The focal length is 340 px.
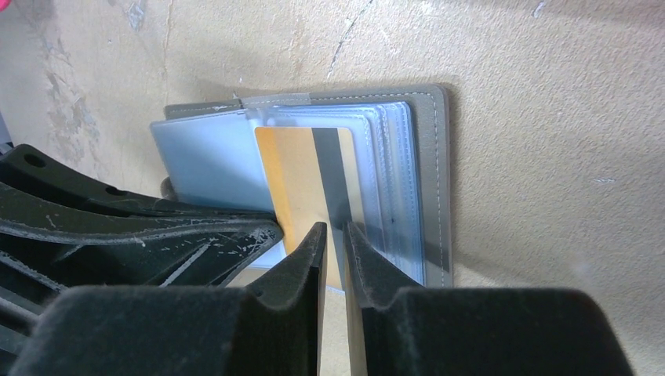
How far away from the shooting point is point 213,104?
0.612ft

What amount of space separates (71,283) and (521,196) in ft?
0.578

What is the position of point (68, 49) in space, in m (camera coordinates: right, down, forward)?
(-0.207, -0.110, 0.258)

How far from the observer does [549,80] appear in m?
0.101

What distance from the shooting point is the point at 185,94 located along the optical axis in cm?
20.0

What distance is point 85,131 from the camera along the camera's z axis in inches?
11.82

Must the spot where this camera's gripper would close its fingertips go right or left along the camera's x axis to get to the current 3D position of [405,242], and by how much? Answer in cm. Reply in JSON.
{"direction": "right", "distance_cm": 3.0}

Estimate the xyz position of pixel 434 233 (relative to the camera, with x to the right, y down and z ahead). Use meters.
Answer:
(0.039, 0.016, 0.139)

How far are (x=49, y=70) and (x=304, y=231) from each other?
29.1 cm

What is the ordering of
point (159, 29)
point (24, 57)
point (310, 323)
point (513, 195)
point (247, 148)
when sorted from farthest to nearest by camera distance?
point (24, 57) > point (159, 29) > point (247, 148) > point (513, 195) > point (310, 323)

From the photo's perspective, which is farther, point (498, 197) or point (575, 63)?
point (498, 197)

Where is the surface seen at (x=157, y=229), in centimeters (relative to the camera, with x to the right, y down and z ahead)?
(-8.0, 1.6, 15.0)

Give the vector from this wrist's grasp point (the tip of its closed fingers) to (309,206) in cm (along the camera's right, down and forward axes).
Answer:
(-1.2, -0.9, 1.3)

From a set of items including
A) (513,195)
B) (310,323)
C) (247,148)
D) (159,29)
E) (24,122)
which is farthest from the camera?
(24,122)

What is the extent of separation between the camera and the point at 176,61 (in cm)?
19.3

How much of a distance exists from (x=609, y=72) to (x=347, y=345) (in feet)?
0.606

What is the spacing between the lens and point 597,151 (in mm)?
101

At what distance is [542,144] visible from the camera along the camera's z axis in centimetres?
10.8

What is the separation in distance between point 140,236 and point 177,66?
10.4 cm

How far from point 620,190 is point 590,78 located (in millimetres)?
35

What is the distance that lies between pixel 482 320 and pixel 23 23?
0.404 metres

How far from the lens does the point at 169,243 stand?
15.6 cm

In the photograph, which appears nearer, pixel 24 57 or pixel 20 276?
pixel 20 276

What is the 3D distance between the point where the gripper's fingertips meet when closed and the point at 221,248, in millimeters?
60

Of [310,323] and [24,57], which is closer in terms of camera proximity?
[310,323]

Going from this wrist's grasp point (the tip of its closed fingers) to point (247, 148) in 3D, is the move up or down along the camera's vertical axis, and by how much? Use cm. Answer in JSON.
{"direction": "up", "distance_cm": 3.7}

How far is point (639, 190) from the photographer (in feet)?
0.324
